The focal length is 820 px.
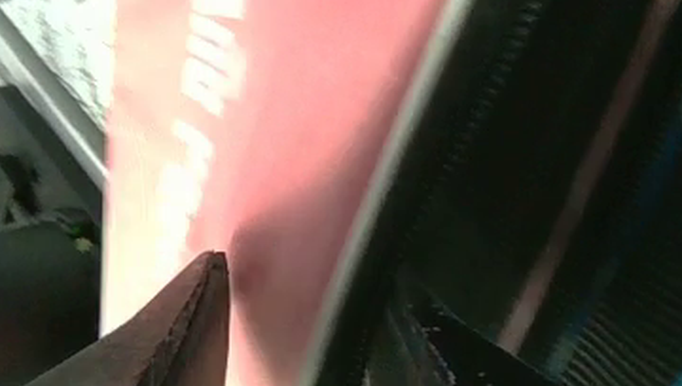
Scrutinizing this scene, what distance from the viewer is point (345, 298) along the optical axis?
137mm

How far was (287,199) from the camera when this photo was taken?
14.9cm

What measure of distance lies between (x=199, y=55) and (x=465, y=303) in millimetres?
78

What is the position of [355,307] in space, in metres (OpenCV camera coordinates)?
(0.002, 0.019, 0.137)

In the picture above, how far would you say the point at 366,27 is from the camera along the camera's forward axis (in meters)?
0.13

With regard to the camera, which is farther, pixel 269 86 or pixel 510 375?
pixel 269 86

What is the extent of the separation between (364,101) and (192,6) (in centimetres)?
6.1

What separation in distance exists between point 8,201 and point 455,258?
25.8 cm

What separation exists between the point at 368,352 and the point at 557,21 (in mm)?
60

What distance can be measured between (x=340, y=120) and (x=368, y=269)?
0.03 m

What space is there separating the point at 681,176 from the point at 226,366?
0.263 ft

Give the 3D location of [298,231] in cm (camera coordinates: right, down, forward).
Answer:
(-0.8, 0.7, 14.5)

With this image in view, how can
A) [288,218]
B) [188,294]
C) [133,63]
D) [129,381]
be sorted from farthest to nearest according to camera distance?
[133,63]
[288,218]
[188,294]
[129,381]

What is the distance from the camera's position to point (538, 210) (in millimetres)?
136

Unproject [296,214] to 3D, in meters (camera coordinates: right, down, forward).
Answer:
(-0.008, 0.004, 0.146)

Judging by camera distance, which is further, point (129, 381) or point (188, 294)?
point (188, 294)

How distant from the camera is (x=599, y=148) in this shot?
5.14 inches

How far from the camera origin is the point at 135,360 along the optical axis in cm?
9.2

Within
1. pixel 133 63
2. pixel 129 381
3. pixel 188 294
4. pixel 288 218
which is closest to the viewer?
pixel 129 381

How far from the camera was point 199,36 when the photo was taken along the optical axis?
175mm

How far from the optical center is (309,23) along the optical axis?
145 mm

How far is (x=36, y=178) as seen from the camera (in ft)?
1.09

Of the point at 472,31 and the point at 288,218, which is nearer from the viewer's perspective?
the point at 472,31
